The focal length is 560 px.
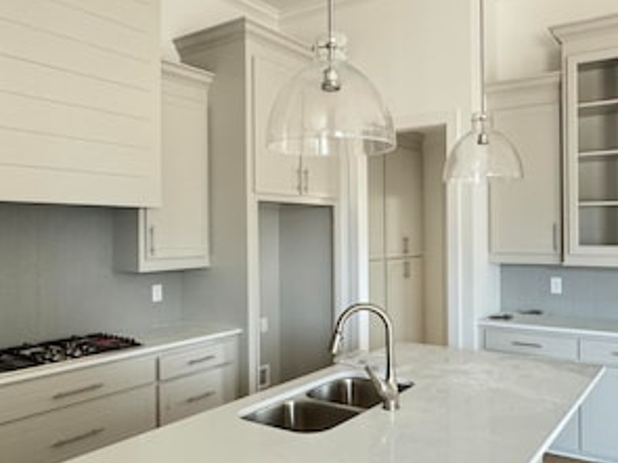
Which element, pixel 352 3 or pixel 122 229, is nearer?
pixel 122 229

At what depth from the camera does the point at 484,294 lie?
12.4 ft

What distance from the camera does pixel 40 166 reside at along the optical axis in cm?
265

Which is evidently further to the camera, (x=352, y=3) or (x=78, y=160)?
(x=352, y=3)

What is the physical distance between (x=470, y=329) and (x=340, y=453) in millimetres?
2323

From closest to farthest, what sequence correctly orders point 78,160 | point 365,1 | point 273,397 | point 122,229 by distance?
point 273,397 → point 78,160 → point 122,229 → point 365,1

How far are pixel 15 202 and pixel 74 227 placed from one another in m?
0.53

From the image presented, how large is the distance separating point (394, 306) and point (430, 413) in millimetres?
3018

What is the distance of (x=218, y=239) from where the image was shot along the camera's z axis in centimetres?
363

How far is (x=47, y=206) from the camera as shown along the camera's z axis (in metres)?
3.17

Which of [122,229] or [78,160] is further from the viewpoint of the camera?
[122,229]

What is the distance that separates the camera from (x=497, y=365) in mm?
2404

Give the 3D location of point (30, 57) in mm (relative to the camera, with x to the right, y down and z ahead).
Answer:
(-1210, -770, 2609)

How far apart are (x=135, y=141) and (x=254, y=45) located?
103cm

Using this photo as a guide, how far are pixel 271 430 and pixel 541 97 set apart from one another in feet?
9.58

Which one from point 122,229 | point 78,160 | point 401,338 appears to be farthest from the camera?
point 401,338

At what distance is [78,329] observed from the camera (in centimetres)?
329

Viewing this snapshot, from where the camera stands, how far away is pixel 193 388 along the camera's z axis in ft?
10.8

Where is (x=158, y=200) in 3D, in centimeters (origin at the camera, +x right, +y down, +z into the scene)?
(-80, -17, 315)

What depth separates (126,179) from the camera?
3001 mm

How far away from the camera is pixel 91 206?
10.4 ft

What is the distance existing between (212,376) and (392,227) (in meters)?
2.16

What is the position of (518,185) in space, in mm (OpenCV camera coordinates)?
(1451, -315, 3660)
